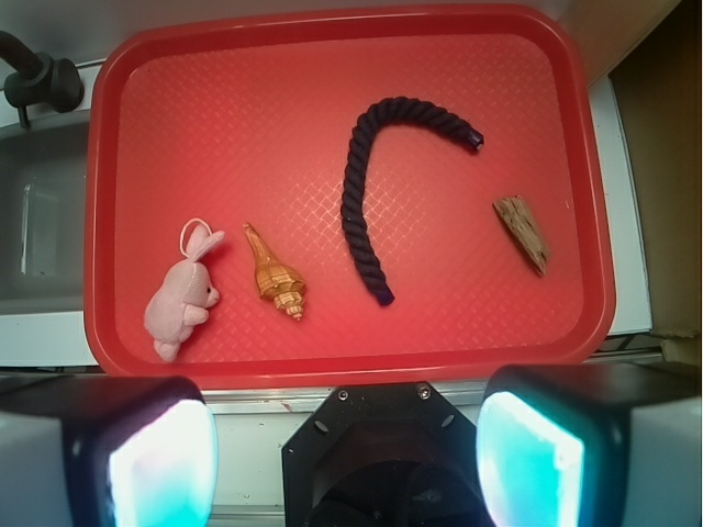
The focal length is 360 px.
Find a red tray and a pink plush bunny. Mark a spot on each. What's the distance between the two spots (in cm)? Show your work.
Red tray: at (331, 363), depth ≈ 27.9 cm
Pink plush bunny: at (182, 296), depth ≈ 26.7 cm
Offset across the image ≈ 12.2 cm
Depth offset = 27.9 - 26.7 = 1.2 cm
Straight-line distance = √(offset across the image² + depth offset²) = √(12.2² + 1.2²) = 12.3 cm
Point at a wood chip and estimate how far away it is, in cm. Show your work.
Pixel: (522, 232)
Edge pixels: (504, 198), (546, 262)
Apparent span = √((546 - 504)² + (262 - 198)²) = 77 px
Real span ≈ 6.1 cm
Depth = focal length · real span / apparent span = 360 · 6.1 / 77 = 28.5 cm
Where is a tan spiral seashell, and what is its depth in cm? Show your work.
Pixel: (274, 280)
Edge pixels: (257, 287), (282, 262)
Apparent span = √((282 - 257)² + (287 - 262)²) = 35 px
Real span ≈ 2.7 cm
Depth = focal length · real span / apparent span = 360 · 2.7 / 35 = 27.8 cm
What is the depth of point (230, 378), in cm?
27.2
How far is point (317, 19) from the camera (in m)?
0.300
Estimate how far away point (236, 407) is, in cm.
28.7
